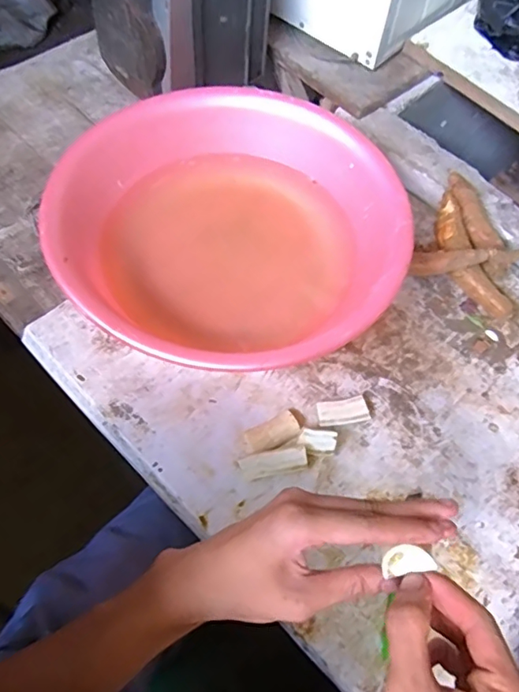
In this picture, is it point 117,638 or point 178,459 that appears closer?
point 117,638

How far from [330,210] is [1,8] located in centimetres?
171.9

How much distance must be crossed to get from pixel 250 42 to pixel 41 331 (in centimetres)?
56.3

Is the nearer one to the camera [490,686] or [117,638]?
[490,686]

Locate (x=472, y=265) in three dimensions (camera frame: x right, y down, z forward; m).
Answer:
(0.275, -0.105, 0.683)

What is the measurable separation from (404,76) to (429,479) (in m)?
0.680

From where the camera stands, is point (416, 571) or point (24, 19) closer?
point (416, 571)

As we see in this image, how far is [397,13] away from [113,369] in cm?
69.6

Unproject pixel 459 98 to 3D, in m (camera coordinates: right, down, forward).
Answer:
(0.383, -0.473, 1.009)

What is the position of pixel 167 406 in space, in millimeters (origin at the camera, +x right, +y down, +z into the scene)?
(-105, 69, 602)

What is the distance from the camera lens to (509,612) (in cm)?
51.8

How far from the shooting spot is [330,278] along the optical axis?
675 mm

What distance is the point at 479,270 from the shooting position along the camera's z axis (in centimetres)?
70.6

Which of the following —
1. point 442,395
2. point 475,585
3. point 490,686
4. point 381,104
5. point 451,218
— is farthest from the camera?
point 381,104

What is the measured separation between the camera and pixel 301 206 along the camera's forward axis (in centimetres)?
71.8

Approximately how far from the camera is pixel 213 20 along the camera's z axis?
2.513 ft

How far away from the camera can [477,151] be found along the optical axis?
123.3 cm

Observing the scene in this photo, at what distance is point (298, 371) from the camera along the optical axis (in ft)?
2.085

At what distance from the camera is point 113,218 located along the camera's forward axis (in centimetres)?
66.2

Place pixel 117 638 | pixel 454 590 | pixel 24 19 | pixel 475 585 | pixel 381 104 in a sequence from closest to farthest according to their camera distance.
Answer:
pixel 454 590 < pixel 117 638 < pixel 475 585 < pixel 381 104 < pixel 24 19

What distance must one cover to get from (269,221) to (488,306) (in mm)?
308

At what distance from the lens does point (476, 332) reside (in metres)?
0.682

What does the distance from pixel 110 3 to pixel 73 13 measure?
152.9 centimetres
